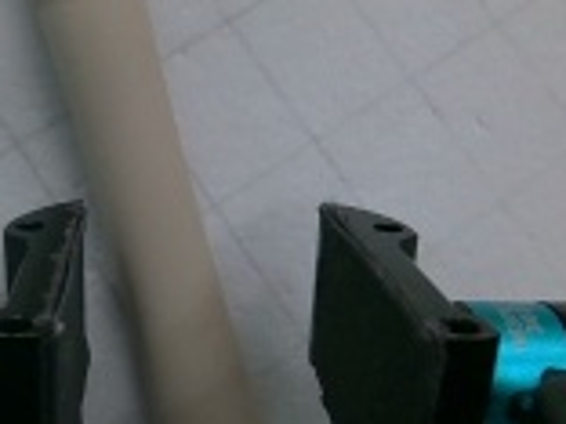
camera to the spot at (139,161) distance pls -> 11.6cm
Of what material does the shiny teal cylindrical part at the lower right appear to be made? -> Metal
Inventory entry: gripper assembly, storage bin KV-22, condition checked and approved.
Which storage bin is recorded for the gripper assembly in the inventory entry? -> KV-22
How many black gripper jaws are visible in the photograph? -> Two
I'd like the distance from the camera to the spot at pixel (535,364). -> 8.1cm
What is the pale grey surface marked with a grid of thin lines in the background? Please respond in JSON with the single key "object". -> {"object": "tiled floor"}
